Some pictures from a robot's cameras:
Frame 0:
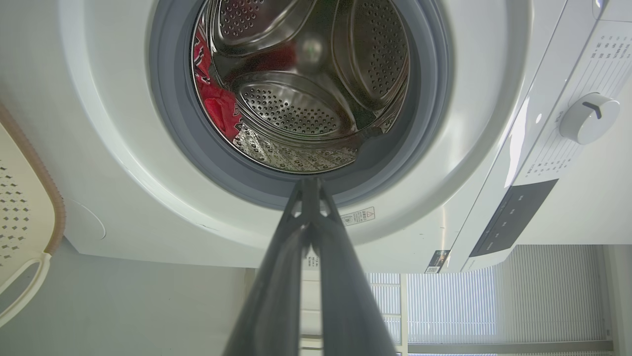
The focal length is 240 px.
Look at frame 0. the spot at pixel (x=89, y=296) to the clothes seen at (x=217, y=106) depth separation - 8.1 cm.
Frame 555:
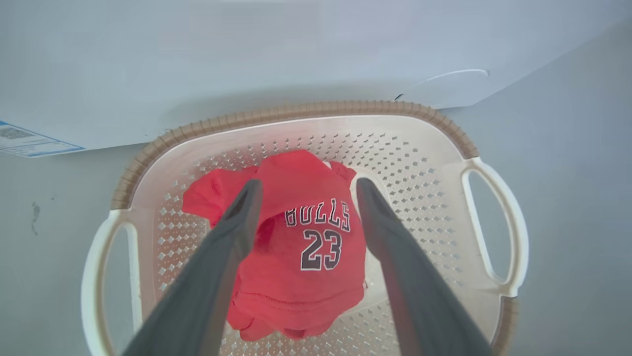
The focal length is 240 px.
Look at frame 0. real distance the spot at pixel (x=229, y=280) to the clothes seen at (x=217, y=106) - 113.7 cm.
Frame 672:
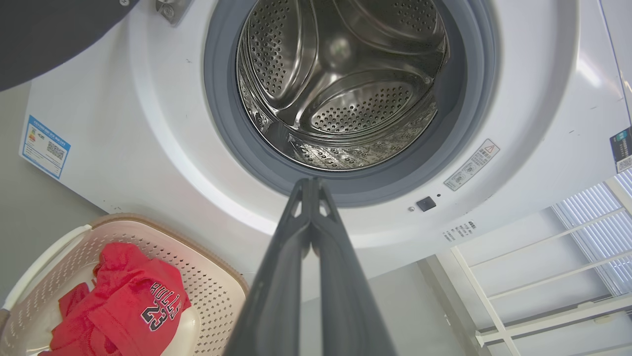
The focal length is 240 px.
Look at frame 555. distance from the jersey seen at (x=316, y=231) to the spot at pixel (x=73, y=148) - 31.8 cm.
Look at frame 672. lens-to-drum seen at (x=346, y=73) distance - 64.6 cm.
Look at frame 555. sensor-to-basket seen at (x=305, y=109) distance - 21.4 cm.
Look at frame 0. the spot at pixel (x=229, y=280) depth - 129.0 cm.
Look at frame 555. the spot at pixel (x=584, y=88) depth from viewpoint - 43.5 cm.
